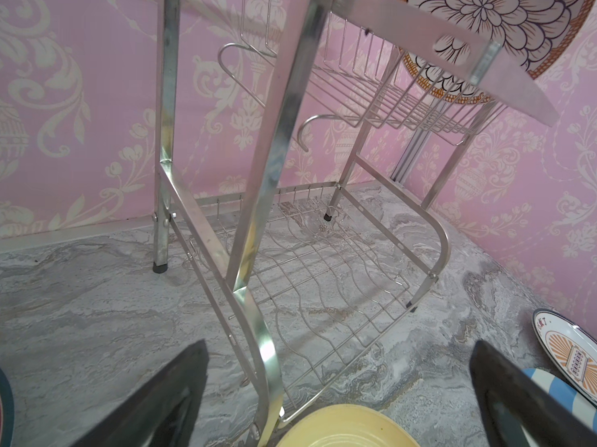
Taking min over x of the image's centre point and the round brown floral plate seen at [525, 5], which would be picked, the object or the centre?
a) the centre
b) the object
a)
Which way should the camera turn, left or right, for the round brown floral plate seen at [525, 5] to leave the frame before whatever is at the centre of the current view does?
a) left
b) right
a)
